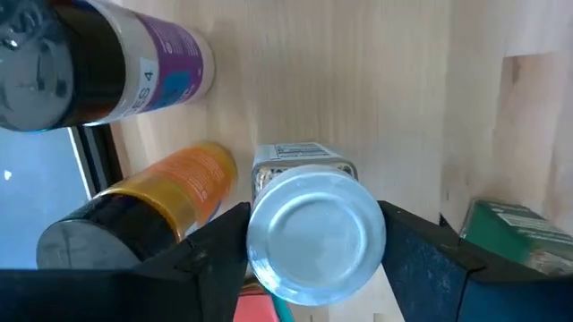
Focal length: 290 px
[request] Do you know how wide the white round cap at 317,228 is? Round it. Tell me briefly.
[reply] The span of the white round cap at 317,228 from edge to edge is 4 centimeters.
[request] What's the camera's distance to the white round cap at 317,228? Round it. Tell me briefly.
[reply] From the viewpoint of this photo, the white round cap at 317,228 is 9 centimeters away.
